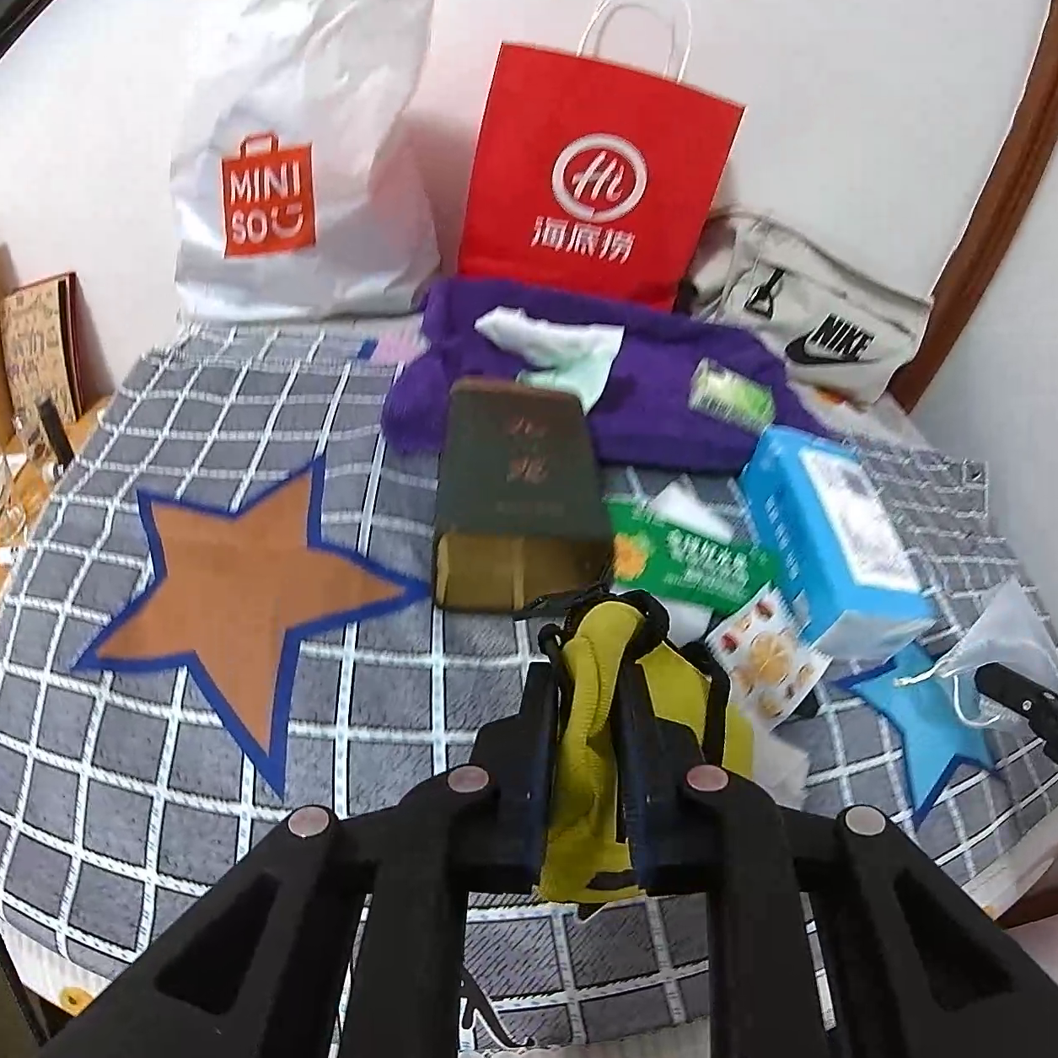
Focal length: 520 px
Would carrying the red paper bag at (598, 171) to the dark green box at (513, 503) move it farther from the camera or closer to the camera? Answer: closer
Determine if the purple towel at (648, 391) sits right or left of the white Miniso bag at (297, 171) in the picture. Answer: right
Across the image, toward the dark green box at (513, 503), which way does the white Miniso bag at (297, 171) need to go? Left or right? Answer: right
quick one: does the white Miniso bag at (297, 171) move right or left to get to the red paper bag at (598, 171)? Answer: right
Keeping the dark green box at (513, 503) where it is, which way must the green packet be moved to reach it, right or left? Answer: left
With respect to the camera, is the purple towel at (648, 391) moved farther or closer when it's brought to the white Miniso bag at (297, 171)? Answer: closer
In this wrist-camera image, is the purple towel at (648, 391) farther from the camera than the green packet or closer to it? Answer: farther
